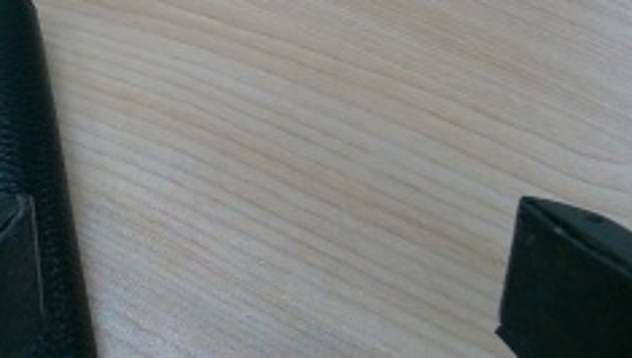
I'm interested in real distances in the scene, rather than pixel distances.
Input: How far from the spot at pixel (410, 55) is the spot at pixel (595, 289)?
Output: It's about 12.9 centimetres.
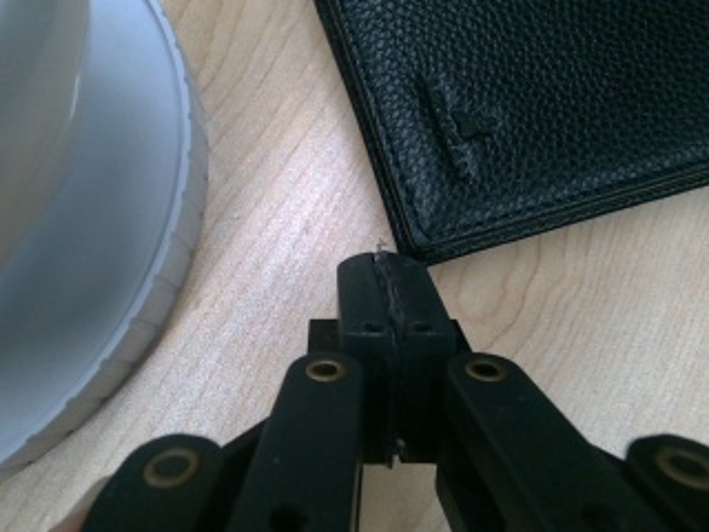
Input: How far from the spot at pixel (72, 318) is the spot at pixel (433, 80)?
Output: It's about 9.9 centimetres.
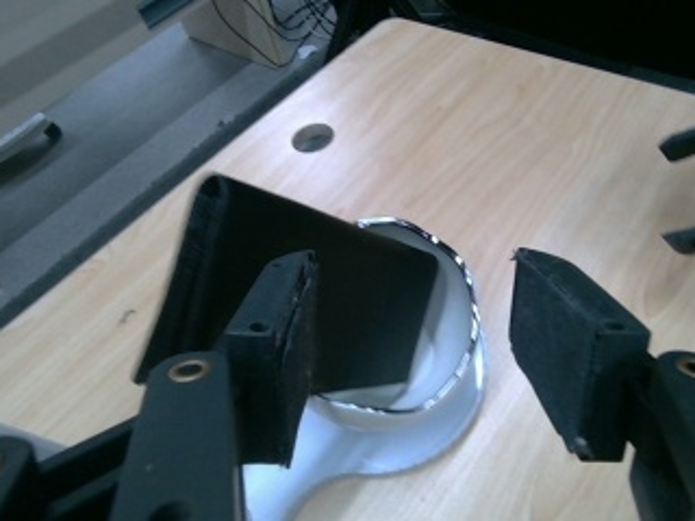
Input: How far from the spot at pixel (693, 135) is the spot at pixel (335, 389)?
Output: It's about 33.3 centimetres.
